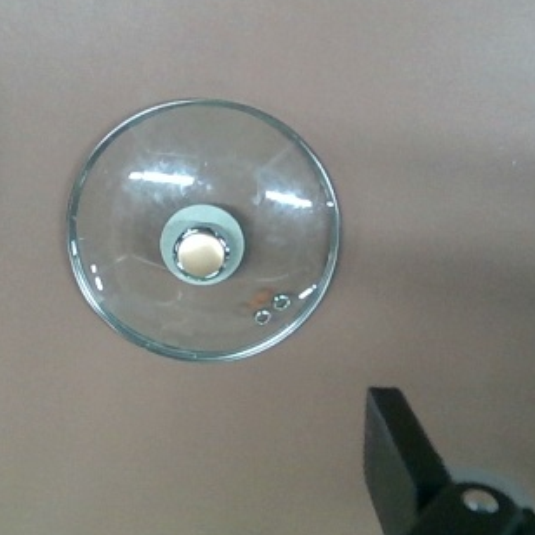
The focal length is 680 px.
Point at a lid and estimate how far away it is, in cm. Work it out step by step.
Location: (202, 221)
Edges: (68, 230), (339, 230)
Size in the image = 339 - 68 = 271 px
Physical size ≈ 23.9 cm
Depth = focal length × physical size / size in the image = 680 × 23.9 / 271 = 60.0 cm
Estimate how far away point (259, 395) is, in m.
0.626
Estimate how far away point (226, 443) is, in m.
0.636
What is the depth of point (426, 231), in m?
0.595
